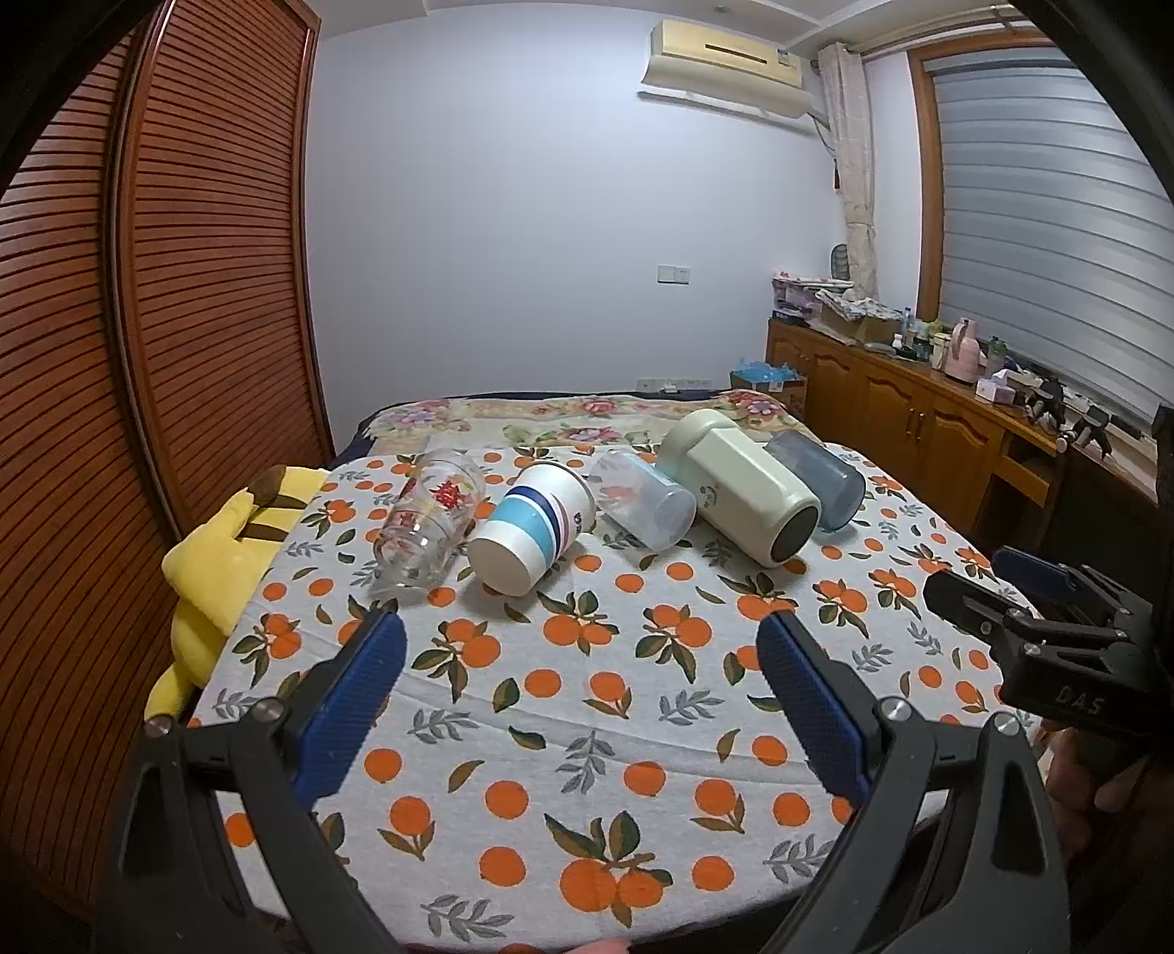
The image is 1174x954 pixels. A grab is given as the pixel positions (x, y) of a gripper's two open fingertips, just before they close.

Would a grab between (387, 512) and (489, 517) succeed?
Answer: Yes

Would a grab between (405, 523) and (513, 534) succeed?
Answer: No

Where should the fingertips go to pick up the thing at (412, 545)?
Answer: [[383, 516], [493, 514]]

